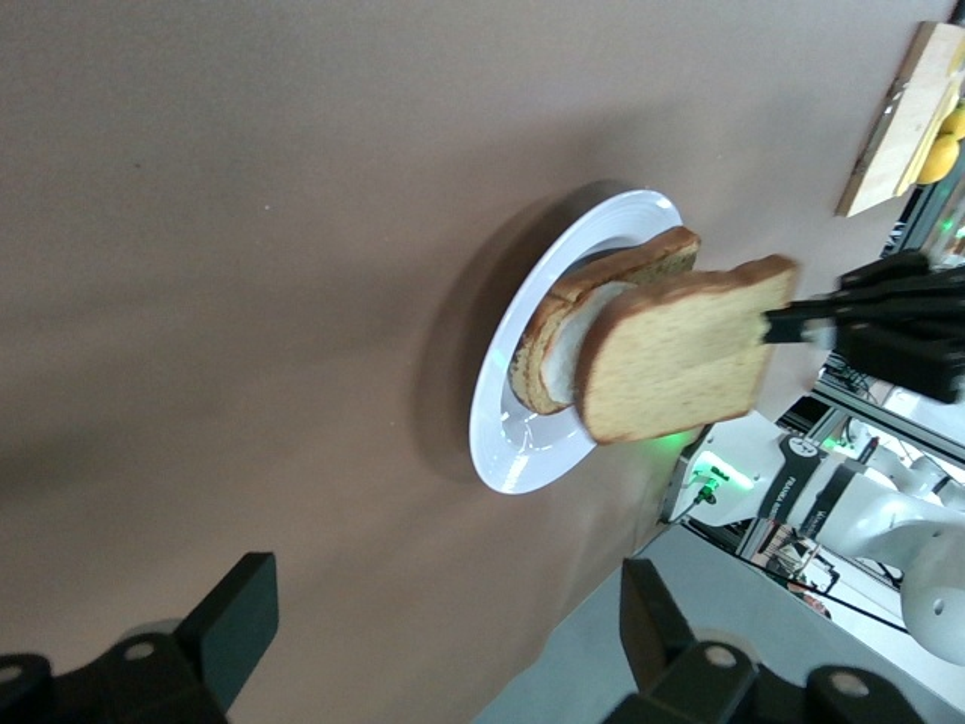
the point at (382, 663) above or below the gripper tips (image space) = below
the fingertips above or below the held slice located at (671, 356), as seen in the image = below
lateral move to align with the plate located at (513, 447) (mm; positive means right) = 27
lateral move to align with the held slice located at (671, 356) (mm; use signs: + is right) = 119
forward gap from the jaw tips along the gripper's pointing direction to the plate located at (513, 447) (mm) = 223
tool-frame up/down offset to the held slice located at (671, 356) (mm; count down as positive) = -53
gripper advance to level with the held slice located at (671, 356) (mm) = 187
